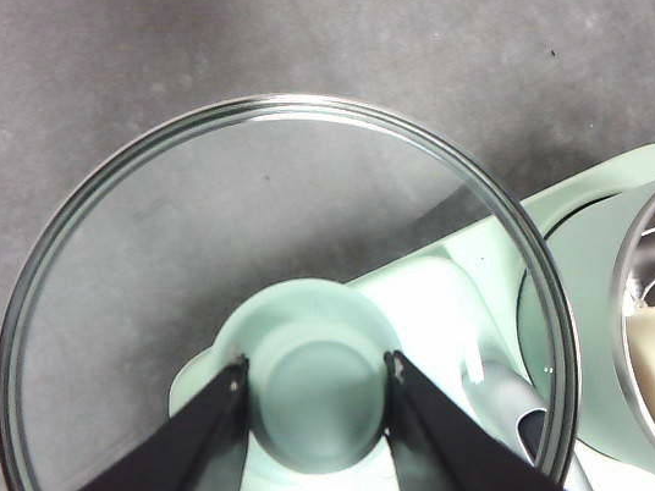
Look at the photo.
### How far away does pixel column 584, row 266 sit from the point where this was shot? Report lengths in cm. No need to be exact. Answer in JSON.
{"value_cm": 27}

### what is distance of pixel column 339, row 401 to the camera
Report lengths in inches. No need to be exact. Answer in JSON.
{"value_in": 4}

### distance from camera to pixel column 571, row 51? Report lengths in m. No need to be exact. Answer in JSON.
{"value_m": 0.40}

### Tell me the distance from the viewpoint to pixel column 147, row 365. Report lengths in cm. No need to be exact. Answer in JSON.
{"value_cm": 34}

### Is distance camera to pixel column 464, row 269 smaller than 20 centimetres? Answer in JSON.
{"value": false}

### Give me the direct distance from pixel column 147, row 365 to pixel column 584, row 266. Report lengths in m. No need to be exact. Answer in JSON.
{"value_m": 0.25}

